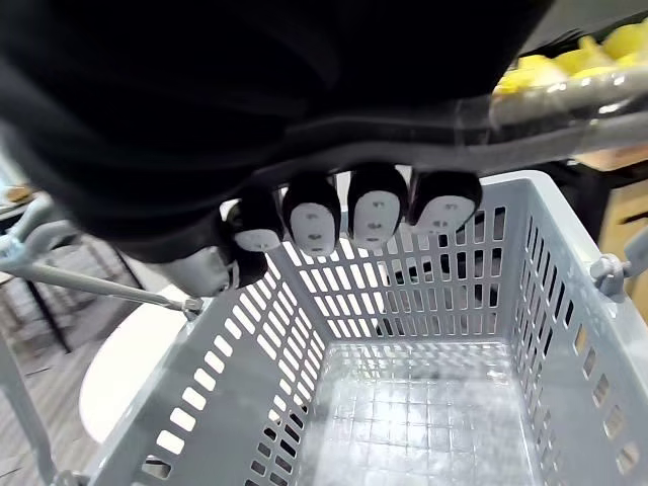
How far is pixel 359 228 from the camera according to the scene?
8.7 centimetres

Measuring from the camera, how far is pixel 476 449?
27.3cm

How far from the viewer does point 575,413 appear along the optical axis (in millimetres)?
149

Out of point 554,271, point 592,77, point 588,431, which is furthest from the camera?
point 554,271

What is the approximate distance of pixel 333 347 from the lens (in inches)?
15.69

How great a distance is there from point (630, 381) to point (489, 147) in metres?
0.097

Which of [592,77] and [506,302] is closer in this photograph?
[592,77]

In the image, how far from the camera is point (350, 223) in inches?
3.45

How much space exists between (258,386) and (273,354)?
3.5cm

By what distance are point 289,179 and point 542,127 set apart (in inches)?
2.21

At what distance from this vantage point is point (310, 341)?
37.8cm

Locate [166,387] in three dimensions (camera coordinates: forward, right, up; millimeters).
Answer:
(192, -94, -83)

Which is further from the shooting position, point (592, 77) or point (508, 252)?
point (508, 252)

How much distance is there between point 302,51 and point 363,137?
0.86 inches

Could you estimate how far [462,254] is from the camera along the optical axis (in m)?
0.305

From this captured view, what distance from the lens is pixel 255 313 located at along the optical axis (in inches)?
11.64

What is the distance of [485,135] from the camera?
0.064 metres

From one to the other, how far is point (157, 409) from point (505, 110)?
0.218 m

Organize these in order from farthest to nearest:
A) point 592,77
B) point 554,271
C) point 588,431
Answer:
1. point 554,271
2. point 588,431
3. point 592,77

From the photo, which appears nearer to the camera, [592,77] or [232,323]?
[592,77]

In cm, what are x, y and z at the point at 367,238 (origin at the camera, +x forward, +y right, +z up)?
(9.1, 1.5, 0.5)

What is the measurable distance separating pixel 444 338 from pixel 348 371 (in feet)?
0.388

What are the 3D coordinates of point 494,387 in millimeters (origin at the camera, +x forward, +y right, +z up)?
(303, 177, -131)
